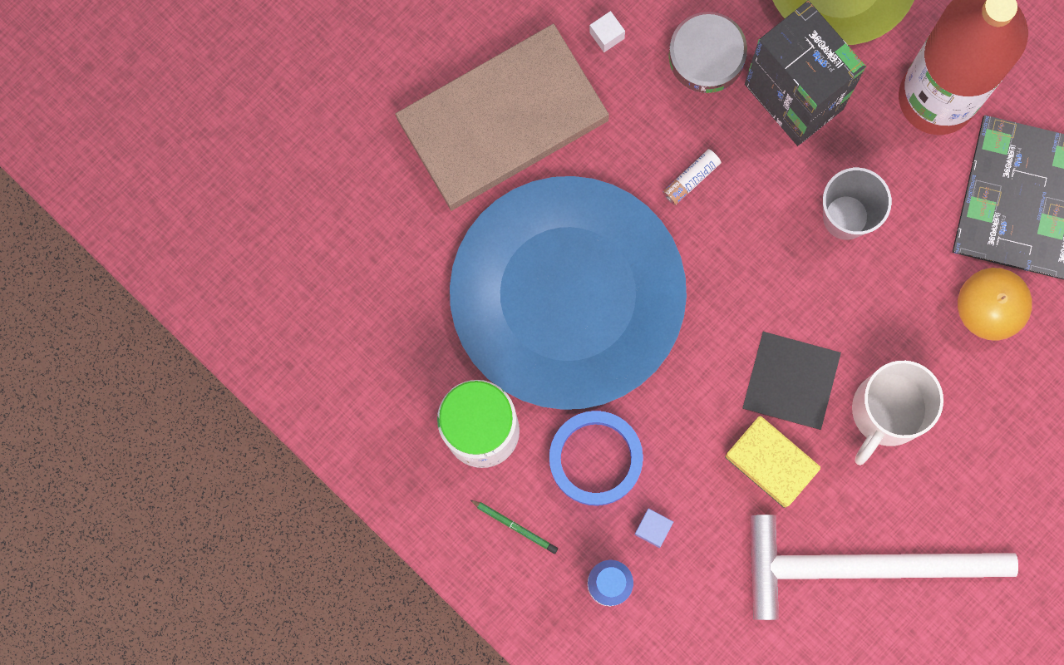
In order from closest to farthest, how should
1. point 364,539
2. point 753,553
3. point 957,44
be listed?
point 957,44 < point 753,553 < point 364,539

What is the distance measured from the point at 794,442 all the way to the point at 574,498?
9.71 inches

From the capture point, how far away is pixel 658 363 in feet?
6.654

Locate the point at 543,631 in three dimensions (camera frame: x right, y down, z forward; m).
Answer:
(0.012, 0.319, 2.004)

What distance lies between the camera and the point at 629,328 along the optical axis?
2046mm

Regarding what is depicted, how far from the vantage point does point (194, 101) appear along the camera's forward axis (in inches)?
82.69

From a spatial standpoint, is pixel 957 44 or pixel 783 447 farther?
pixel 783 447

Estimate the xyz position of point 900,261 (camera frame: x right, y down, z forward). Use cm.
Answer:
(40.4, -7.8, 205.6)

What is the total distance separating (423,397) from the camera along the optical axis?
6.708 feet

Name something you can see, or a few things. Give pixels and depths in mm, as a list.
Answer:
- bottle [610, 583]: 1895 mm
- cup [855, 203]: 2062 mm

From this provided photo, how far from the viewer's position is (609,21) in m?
2.075

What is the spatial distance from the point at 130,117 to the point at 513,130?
43.1 cm

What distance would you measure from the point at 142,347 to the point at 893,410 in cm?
137.0

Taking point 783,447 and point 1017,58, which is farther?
point 783,447

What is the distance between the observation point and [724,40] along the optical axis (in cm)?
206.1

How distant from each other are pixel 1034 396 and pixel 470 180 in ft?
2.152

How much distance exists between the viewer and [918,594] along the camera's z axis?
2001 mm

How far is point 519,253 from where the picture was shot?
6.765 feet
